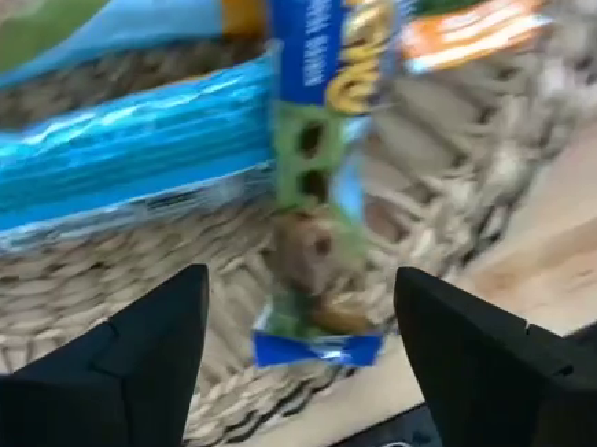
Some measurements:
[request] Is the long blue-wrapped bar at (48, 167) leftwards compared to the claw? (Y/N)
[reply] Y.
